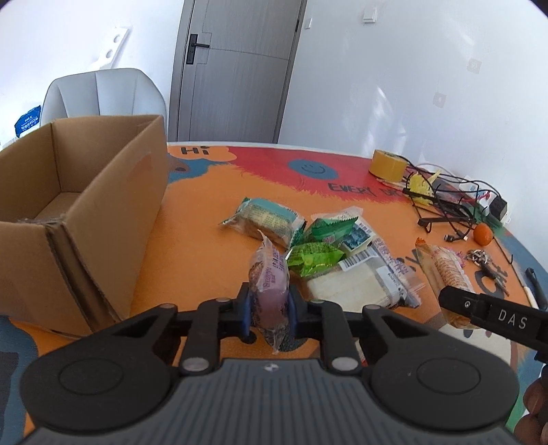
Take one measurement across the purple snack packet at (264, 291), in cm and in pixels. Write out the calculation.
Real size ~ 1.9 cm
Edges: (251, 291), (288, 291)
Size in the image = 288 - 251 = 37 px
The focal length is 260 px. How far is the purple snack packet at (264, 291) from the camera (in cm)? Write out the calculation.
Distance = focal length * real size / size in the image = 260 * 1.9 / 37 = 13.4 cm
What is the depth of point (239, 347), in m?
0.158
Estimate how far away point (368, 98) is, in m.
1.010
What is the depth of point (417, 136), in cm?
79.7
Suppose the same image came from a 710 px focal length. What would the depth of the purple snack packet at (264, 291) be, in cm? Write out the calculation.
Distance = focal length * real size / size in the image = 710 * 1.9 / 37 = 36.5 cm
